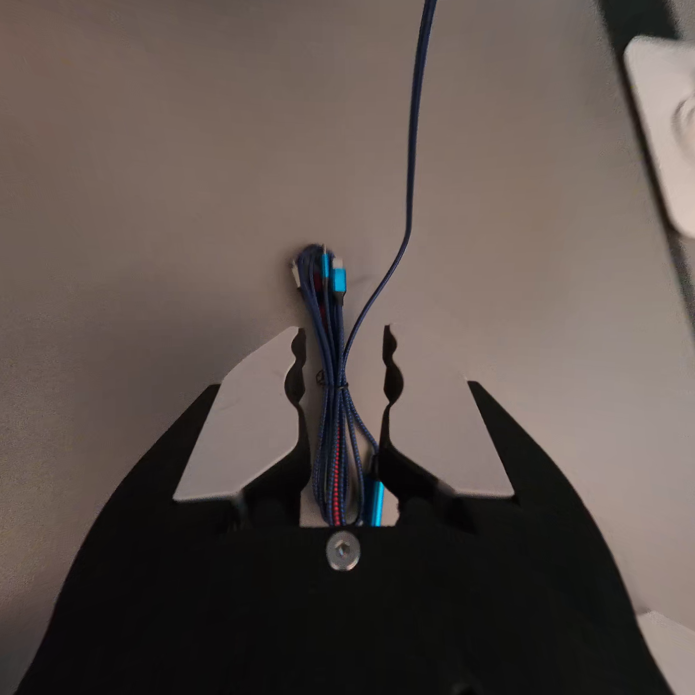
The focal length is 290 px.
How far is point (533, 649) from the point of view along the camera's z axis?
0.040 meters

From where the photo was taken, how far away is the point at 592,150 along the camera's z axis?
28.2cm

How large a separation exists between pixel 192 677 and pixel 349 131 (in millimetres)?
280

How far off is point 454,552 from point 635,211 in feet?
1.276

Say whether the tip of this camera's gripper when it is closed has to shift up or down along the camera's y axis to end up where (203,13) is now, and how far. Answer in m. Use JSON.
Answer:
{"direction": "up", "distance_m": 0.232}

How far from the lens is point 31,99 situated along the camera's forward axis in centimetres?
17.6

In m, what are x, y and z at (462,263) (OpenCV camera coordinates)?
(0.091, -0.067, 0.231)

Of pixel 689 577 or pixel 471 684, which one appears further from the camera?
pixel 689 577

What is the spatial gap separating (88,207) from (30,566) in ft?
0.646

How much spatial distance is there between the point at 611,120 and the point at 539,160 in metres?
0.113

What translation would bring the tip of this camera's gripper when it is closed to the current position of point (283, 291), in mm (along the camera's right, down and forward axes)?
(-42, -30, 51)

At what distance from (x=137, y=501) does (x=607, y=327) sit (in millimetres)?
338

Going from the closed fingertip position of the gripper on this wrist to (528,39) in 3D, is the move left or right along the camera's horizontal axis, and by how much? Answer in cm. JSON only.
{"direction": "right", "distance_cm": 17.6}

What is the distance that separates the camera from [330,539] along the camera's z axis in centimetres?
5.2

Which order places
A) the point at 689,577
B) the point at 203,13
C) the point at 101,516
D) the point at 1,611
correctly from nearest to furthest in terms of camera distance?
the point at 101,516 → the point at 1,611 → the point at 203,13 → the point at 689,577

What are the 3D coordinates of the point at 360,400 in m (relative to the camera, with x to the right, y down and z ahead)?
(0.009, 0.036, 0.198)

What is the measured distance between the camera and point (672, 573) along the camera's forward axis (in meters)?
0.235

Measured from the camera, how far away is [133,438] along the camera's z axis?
0.165 metres

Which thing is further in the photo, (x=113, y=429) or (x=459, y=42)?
(x=459, y=42)

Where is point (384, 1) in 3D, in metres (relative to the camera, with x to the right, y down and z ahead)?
(0.031, -0.294, 0.248)

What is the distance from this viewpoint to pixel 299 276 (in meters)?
0.188

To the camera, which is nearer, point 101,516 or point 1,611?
point 101,516

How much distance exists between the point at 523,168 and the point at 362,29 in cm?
17.7

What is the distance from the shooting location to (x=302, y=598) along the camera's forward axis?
0.045 meters

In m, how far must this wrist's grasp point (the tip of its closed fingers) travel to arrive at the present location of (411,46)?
0.275

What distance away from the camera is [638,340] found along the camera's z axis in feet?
0.858

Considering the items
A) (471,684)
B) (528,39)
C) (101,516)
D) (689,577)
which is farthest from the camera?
(528,39)
